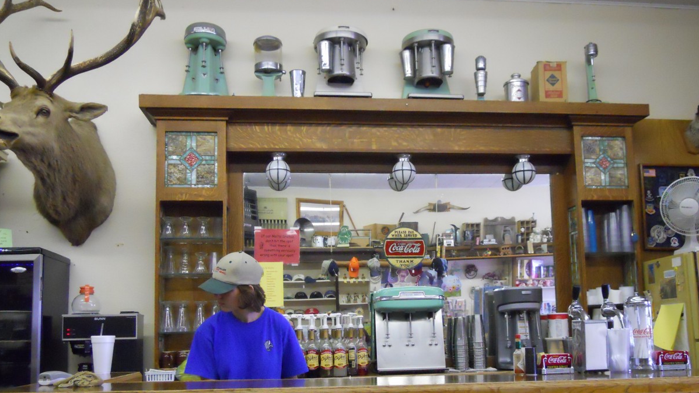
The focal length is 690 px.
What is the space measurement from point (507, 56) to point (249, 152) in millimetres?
1947

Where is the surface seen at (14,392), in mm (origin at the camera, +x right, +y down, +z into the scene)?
(-976, 570, 2050)

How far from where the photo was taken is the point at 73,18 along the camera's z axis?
4682mm

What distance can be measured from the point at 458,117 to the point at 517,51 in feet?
2.89

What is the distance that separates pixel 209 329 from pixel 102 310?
5.21ft

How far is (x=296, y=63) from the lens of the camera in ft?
15.5

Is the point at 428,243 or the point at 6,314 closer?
the point at 6,314

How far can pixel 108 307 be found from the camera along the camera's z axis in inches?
171

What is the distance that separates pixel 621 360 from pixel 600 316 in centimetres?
203

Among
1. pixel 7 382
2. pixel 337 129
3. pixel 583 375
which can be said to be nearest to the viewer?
pixel 583 375

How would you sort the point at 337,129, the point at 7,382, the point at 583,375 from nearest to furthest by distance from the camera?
the point at 583,375
the point at 7,382
the point at 337,129

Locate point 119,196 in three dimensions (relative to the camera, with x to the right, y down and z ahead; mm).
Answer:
(-1460, 0, 4447)

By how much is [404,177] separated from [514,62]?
4.09 ft

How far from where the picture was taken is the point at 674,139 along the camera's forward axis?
4.78 metres

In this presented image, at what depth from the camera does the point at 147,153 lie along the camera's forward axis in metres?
4.52

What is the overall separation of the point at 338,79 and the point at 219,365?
217cm

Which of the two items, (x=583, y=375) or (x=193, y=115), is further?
(x=193, y=115)

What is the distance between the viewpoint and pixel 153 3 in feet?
13.2

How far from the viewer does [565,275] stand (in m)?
4.54

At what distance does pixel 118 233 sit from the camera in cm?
442

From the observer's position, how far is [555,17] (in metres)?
4.99

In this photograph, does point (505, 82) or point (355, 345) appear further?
point (505, 82)

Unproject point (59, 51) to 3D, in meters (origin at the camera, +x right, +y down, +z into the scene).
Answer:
(-1.91, -0.95, 4.62)
